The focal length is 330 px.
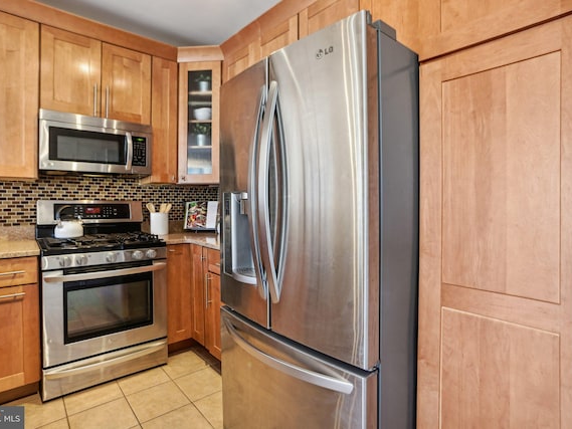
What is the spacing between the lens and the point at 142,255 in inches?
89.5

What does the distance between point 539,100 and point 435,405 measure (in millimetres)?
1023

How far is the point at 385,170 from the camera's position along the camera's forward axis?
1.09 m

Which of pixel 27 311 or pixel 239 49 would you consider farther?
pixel 239 49

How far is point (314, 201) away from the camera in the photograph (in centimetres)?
113

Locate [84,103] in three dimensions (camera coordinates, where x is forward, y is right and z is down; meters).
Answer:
(2.33, -1.43, -0.79)

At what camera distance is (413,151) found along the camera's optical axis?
3.98 ft

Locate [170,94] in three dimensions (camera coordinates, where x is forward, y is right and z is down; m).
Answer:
(2.73, -0.96, -0.99)

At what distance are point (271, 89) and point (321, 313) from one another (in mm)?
831

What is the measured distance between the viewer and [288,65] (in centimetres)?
120

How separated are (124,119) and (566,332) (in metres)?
2.75

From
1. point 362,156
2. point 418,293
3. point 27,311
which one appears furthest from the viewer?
point 27,311

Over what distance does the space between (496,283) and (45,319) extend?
2307 millimetres

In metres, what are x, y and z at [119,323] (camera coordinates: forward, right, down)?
(2.23, -1.13, 0.74)

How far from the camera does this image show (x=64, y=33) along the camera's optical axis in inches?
87.8

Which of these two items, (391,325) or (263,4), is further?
(263,4)

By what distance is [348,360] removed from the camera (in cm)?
107

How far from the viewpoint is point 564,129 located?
90cm

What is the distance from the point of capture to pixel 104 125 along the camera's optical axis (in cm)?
238

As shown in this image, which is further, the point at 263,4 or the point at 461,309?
the point at 263,4

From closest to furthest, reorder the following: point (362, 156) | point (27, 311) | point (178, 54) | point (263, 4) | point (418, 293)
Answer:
point (362, 156) < point (418, 293) < point (27, 311) < point (263, 4) < point (178, 54)

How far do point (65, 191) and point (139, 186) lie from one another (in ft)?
1.82

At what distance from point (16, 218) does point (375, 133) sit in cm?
256
